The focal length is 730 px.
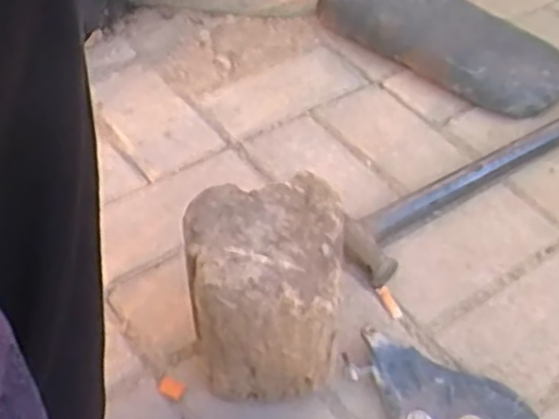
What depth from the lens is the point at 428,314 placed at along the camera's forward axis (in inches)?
24.99

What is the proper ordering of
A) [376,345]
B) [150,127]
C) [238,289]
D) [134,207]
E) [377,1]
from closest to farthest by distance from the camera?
1. [238,289]
2. [376,345]
3. [134,207]
4. [150,127]
5. [377,1]

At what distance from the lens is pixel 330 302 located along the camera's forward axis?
0.498m

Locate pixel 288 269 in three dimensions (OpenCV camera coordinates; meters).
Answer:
(0.006, 0.041, 0.496)

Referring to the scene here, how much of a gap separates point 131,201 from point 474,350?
0.371 meters

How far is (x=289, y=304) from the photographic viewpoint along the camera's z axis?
0.484m

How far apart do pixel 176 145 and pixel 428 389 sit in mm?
395

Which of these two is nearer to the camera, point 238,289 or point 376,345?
point 238,289

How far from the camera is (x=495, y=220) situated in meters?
0.719

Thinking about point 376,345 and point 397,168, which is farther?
point 397,168

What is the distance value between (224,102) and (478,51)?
323 millimetres

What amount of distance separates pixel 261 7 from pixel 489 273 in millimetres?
569

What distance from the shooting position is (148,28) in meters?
0.989

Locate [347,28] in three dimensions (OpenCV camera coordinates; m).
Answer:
(0.092, -0.245, 0.981)

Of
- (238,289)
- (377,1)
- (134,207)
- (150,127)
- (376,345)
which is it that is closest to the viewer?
(238,289)

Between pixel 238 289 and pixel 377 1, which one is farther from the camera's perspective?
pixel 377 1

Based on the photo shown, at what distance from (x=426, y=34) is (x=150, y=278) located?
0.528 meters

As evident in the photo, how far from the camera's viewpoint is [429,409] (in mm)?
551

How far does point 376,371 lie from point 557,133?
38.6cm

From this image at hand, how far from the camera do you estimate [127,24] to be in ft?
3.259

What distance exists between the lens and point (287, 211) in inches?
20.43

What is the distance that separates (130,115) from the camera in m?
0.839

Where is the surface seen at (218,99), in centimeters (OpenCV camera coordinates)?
(-7.3, -13.3, 87.6)
